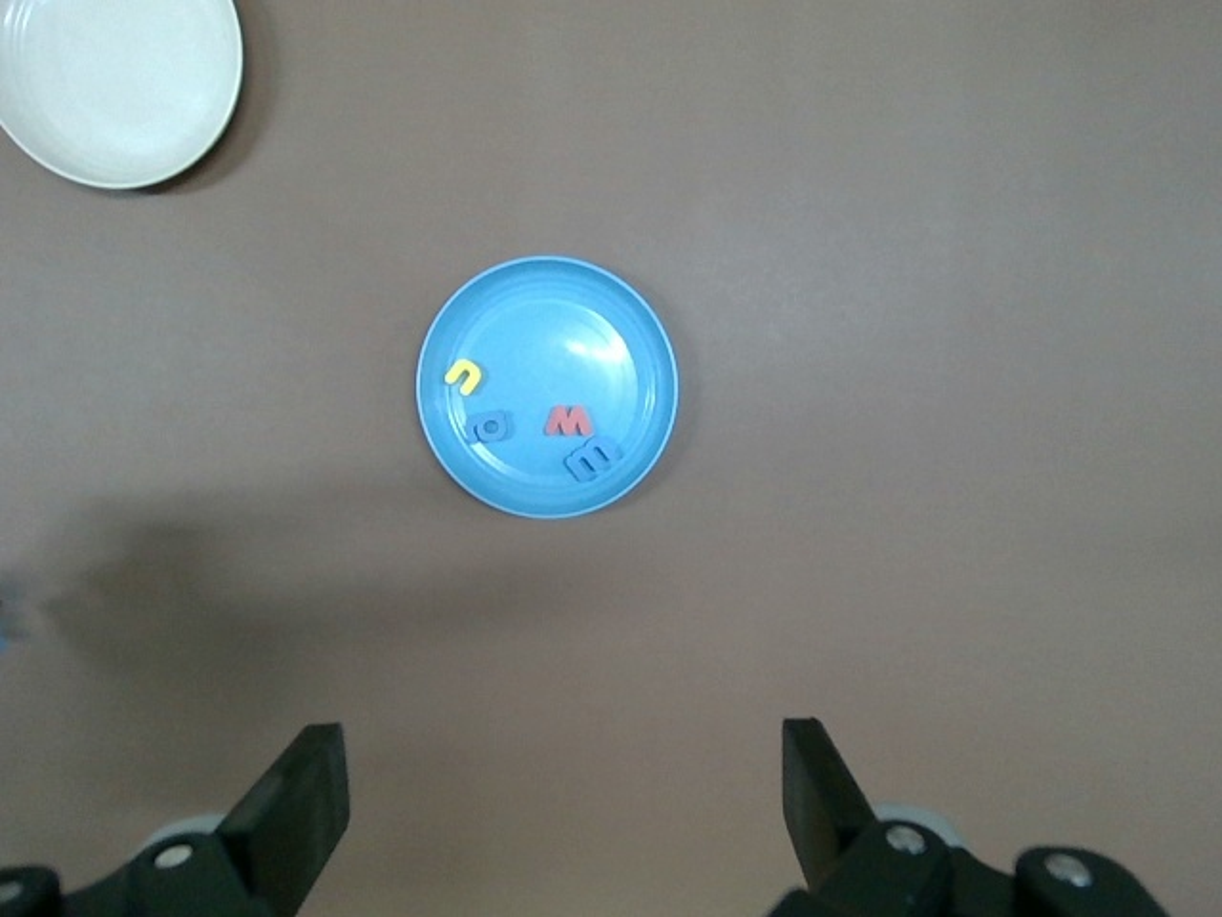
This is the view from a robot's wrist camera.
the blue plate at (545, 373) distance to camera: 57.8 cm
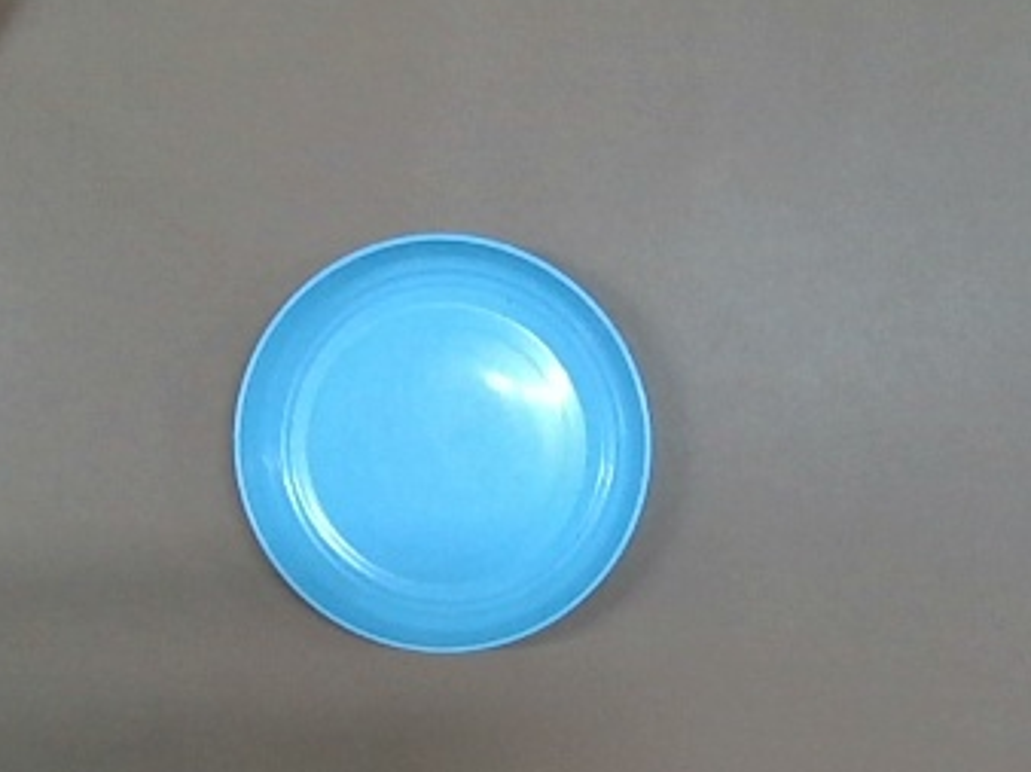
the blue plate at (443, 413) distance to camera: 57.7 cm
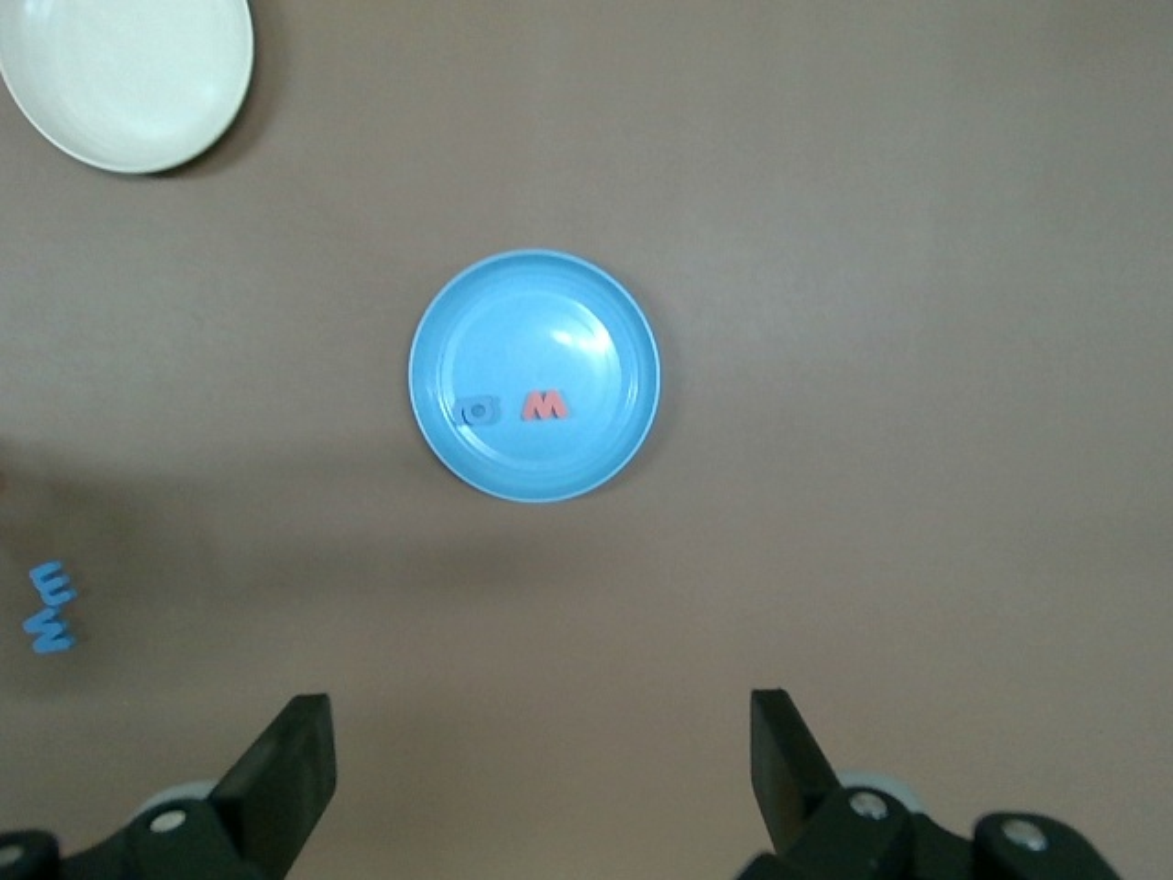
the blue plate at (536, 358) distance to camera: 57.6 cm
